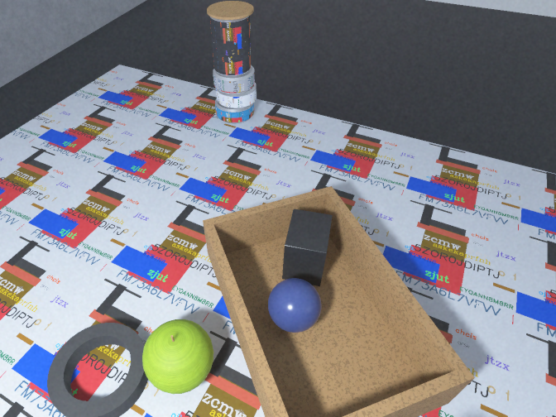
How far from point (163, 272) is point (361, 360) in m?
0.295

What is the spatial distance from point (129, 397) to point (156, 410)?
36mm

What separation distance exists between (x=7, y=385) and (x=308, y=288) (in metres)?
0.378

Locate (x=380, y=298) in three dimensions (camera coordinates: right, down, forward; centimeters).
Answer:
(13.1, 11.6, 51.5)

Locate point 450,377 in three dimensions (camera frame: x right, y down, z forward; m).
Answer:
(0.170, 0.168, 0.401)

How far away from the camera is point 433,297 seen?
0.552 m

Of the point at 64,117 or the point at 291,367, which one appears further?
the point at 64,117

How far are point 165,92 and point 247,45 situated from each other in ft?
0.932

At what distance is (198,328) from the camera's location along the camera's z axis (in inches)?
17.22

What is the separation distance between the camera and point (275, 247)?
598 mm

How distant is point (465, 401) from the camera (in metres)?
0.458

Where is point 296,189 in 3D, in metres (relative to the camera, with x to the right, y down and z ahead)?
(0.032, -0.035, 0.696)

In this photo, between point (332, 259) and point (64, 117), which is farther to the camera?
point (64, 117)

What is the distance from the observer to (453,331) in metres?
0.518

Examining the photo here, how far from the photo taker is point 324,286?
1.814 feet

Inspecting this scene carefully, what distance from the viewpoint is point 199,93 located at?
922mm

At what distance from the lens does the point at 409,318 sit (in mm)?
461

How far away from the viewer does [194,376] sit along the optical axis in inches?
16.13

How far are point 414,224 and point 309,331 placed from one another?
10.36 inches

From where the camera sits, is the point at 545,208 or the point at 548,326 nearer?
the point at 548,326

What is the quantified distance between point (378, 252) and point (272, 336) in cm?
17.2

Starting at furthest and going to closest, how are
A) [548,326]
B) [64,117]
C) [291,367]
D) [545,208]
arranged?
[64,117] > [545,208] > [548,326] > [291,367]

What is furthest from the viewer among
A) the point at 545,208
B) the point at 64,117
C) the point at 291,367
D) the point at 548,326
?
the point at 64,117
